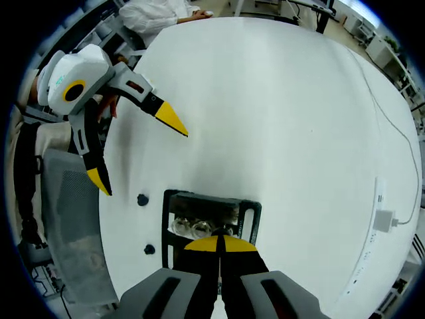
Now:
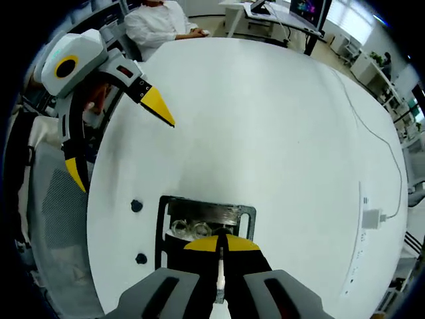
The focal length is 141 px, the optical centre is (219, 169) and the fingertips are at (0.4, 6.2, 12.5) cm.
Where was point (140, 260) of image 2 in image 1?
[148, 250]
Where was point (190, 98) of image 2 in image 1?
[194, 87]
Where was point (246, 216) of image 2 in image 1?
[251, 211]
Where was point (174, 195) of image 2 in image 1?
[178, 188]
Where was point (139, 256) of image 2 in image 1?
[148, 247]
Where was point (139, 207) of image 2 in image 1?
[145, 201]
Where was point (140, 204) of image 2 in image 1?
[146, 198]
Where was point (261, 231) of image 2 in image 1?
[266, 227]
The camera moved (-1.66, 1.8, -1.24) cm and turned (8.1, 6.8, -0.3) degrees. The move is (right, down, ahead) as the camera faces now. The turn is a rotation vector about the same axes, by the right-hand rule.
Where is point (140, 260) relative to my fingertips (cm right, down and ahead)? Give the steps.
Match in image 1: (148, 250)
Lens distortion: too large to triangulate
Depth ≈ 15.7 cm
Right of the camera ≈ -12.0 cm
Down from the camera ≈ 13.9 cm
Offset = (right, down, depth) − fingertips = (-12.0, 13.9, 15.7) − (0.4, 6.2, 12.5) = (-12.4, 7.7, 3.2) cm
Between the fingers? no
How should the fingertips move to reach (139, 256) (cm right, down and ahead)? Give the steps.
Match in image 1: (148, 247)
Lens distortion: too large to triangulate
Depth ≈ 16.3 cm
Right of the camera ≈ -12.4 cm
Down from the camera ≈ 13.5 cm
Offset = (right, down, depth) − fingertips = (-12.4, 13.5, 16.3) − (0.4, 6.2, 12.5) = (-12.8, 7.3, 3.8) cm
Between the fingers? no
